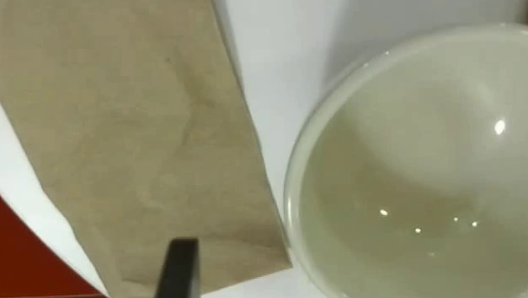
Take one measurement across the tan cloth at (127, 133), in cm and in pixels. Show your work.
Real span ≈ 10.2 cm
Opposite edges: (33, 164), (243, 96)
Span in pixels = √((243 - 33)² + (164 - 96)²) = 221 px
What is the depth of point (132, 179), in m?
0.295
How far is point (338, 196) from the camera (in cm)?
28.7
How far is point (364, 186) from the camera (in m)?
0.294
